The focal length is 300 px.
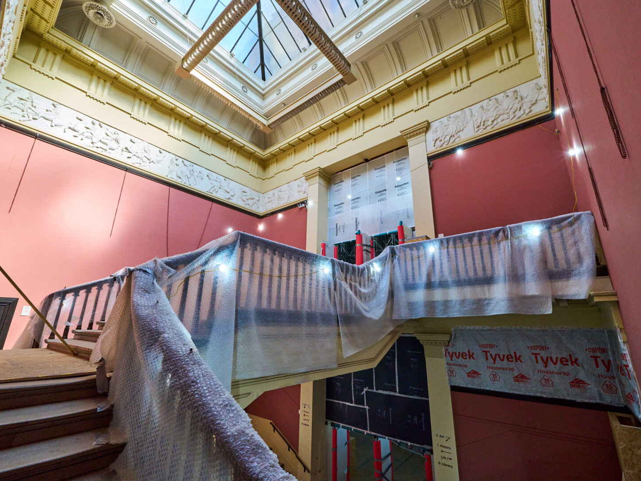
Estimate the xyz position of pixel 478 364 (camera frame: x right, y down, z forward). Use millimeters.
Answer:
(2029, 1580, 3677)

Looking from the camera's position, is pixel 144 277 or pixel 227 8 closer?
pixel 144 277

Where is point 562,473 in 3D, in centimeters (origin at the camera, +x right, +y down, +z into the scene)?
(256, 244, 300)

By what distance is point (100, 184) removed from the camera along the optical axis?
194 inches

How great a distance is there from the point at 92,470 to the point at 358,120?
6157mm

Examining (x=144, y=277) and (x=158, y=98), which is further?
(x=158, y=98)

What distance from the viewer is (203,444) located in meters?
0.85

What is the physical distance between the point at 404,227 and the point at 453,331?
1.90 m

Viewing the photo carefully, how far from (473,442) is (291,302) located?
304cm

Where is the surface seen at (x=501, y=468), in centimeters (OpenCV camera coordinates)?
(210, 262, 331)

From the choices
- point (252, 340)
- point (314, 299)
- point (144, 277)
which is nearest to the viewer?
point (144, 277)

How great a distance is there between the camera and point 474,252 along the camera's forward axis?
9.72 feet

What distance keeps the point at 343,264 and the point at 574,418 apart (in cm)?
295

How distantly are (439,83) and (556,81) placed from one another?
92.0 inches

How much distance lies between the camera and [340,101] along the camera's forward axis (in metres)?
6.22

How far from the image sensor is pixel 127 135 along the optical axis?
5.42m

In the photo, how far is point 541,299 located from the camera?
2.56m

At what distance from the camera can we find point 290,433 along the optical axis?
5368mm

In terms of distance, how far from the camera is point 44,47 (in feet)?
15.8

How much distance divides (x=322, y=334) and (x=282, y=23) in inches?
248

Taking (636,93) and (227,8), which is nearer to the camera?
(636,93)

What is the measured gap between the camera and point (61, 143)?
4.69 m

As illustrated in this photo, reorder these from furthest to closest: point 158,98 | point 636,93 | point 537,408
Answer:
point 158,98
point 537,408
point 636,93
